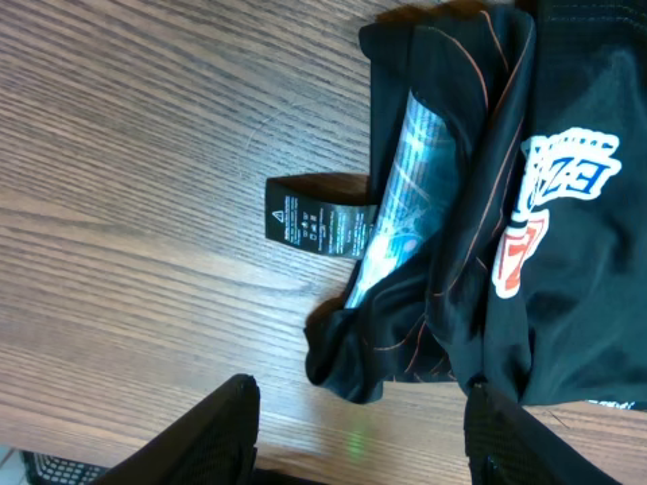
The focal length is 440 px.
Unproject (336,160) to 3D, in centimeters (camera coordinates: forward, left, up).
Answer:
(16.7, -0.5, 3.1)

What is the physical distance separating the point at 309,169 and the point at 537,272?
95mm

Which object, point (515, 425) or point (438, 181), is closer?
point (515, 425)

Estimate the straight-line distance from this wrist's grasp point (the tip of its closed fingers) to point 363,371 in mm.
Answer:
101

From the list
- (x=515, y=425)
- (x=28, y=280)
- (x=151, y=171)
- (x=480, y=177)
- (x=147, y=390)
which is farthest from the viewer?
(x=147, y=390)

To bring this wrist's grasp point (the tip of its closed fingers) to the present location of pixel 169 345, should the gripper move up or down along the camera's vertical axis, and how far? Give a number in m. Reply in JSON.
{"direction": "down", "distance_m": 0.024}

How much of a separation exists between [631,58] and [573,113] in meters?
0.022

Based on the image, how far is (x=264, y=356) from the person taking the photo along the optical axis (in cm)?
24.9

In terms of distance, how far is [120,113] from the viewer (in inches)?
6.60

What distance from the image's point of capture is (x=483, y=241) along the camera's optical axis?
13.3 centimetres

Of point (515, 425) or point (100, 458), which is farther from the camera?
point (100, 458)

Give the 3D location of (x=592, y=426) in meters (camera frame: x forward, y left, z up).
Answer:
(0.253, -0.166, -0.114)

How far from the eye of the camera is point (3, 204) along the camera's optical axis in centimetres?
20.4

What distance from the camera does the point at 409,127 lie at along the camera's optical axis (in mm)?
143

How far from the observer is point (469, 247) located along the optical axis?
0.133 metres

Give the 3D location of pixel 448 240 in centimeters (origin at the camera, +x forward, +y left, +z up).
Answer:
(13.9, -4.1, 0.1)

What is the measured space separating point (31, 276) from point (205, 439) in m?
0.208

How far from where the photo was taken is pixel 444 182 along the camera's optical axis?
15.4 centimetres

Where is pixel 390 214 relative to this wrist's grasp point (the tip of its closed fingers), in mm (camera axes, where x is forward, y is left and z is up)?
(71, -17, 45)

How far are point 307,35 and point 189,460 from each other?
12.5 centimetres

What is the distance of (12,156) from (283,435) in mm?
226

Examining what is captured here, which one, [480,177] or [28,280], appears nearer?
[480,177]

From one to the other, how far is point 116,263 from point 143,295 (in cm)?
2.2

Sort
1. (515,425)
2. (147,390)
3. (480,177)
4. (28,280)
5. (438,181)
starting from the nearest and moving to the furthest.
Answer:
1. (515,425)
2. (480,177)
3. (438,181)
4. (28,280)
5. (147,390)

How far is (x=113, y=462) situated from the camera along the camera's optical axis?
359 millimetres

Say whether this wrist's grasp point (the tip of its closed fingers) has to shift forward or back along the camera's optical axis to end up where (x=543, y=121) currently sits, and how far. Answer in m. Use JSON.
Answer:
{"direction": "forward", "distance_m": 0.019}

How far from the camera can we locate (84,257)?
218 mm
